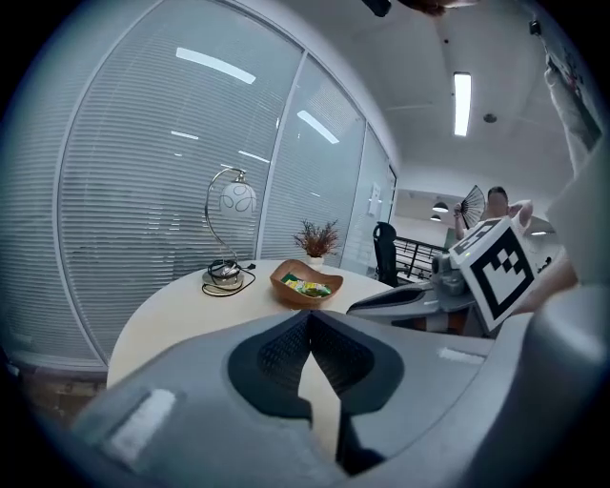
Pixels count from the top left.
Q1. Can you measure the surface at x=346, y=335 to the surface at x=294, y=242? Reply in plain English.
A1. Straight-line distance, the surface at x=346, y=335 to the surface at x=294, y=242: 100.7 centimetres.

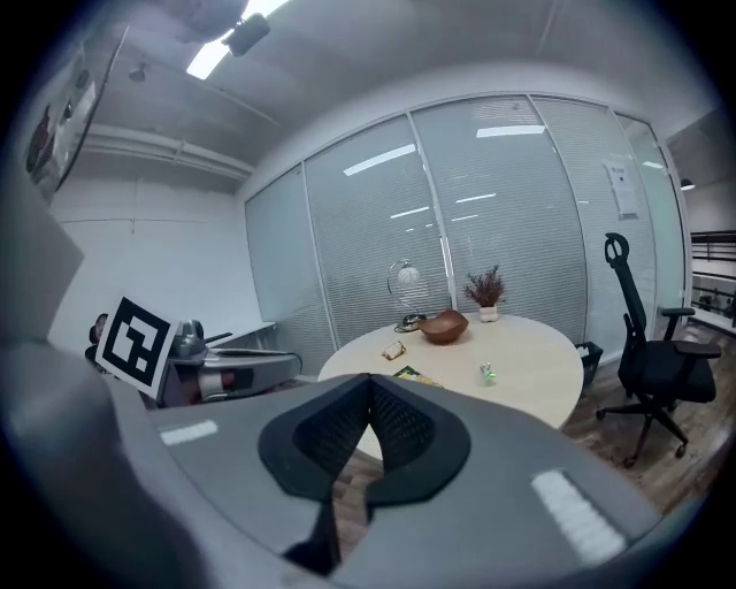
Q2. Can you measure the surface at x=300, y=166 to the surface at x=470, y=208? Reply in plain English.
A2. Straight-line distance, the surface at x=300, y=166 to the surface at x=470, y=208: 163.4 centimetres.

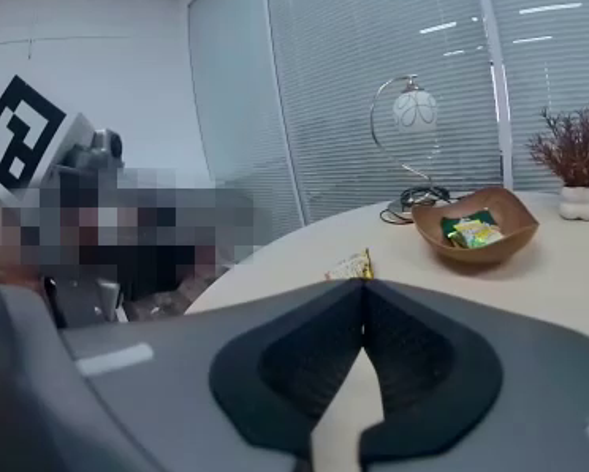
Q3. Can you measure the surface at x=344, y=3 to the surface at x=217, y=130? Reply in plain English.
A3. Straight-line distance, the surface at x=344, y=3 to the surface at x=217, y=130: 133.0 centimetres.

